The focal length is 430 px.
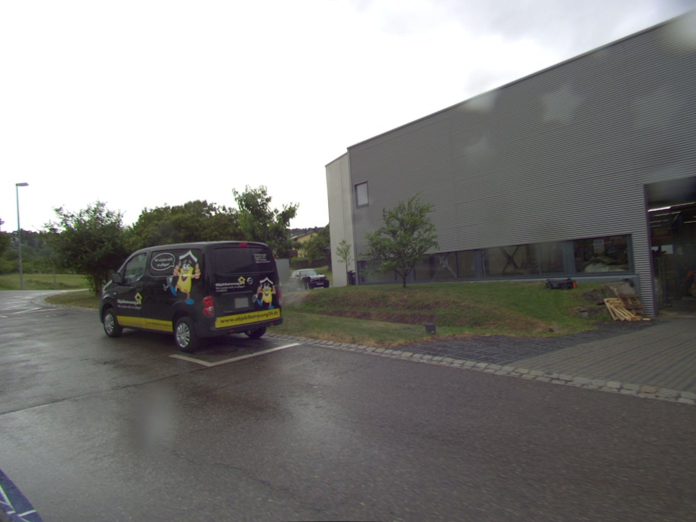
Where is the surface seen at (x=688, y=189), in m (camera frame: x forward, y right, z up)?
(17.75, 13.60, 2.80)

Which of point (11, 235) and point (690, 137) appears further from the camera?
point (11, 235)

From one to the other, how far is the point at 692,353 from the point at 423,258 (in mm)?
11035

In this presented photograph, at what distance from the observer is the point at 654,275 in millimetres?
15154

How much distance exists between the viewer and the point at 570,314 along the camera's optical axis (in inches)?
513

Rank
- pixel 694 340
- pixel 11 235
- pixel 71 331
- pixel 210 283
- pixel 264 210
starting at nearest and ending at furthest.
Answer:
pixel 210 283 → pixel 694 340 → pixel 71 331 → pixel 264 210 → pixel 11 235

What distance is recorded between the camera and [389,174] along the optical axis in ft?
77.9

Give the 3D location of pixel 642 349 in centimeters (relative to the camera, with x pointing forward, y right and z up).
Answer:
(757, 502, -147)

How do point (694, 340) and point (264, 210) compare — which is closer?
point (694, 340)

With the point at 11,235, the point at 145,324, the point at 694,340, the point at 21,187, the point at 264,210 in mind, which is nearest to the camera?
the point at 145,324

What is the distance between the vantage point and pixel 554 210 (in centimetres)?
1732

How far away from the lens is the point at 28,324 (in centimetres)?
1081

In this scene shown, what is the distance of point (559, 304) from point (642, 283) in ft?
12.7

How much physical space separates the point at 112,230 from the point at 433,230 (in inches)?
520

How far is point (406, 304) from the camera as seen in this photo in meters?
15.9

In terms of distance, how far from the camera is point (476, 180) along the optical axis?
782 inches

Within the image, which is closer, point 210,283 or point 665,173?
point 210,283

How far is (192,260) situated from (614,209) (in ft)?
49.3

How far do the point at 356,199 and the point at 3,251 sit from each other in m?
31.5

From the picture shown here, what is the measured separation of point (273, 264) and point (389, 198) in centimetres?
1664

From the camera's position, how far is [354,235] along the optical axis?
2583 cm

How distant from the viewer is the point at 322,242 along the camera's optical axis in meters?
65.9

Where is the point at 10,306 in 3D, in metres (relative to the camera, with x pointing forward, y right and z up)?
(16.08, -12.79, -1.66)
